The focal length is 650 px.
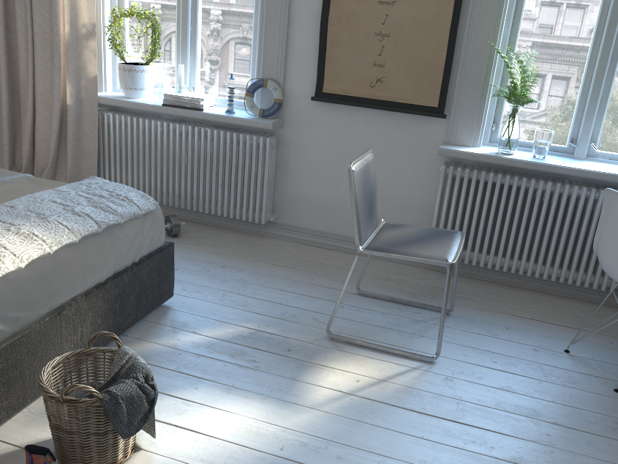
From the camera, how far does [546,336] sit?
3173 mm

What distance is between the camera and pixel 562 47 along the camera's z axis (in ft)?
11.5

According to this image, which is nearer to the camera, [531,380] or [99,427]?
[99,427]

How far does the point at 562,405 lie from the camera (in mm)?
2591

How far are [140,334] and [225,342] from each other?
0.38 meters

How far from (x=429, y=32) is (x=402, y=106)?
0.41m

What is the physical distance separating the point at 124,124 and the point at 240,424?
8.24ft

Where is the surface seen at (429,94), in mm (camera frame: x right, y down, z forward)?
(664, -758, 3616)

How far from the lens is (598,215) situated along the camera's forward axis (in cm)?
342

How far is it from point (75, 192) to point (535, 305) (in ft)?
7.93

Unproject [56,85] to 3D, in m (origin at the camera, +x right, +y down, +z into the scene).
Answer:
(-1.56, -0.90, 4.05)

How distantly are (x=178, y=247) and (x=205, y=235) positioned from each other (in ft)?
0.90

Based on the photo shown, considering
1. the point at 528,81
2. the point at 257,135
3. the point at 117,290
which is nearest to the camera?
the point at 117,290

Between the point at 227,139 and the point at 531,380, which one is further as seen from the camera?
the point at 227,139

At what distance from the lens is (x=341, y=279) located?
3621mm

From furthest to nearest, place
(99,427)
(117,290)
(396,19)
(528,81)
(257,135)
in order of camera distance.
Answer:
(257,135) > (396,19) > (528,81) > (117,290) > (99,427)

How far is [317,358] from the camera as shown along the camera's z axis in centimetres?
277

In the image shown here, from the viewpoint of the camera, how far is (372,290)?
3516 mm

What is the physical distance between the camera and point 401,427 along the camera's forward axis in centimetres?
236

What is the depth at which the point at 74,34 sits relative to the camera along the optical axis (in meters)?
3.98

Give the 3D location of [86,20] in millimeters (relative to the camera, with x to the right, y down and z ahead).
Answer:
(-1338, -1268, 3959)

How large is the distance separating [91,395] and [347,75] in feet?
7.82

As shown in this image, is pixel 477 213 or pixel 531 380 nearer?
pixel 531 380
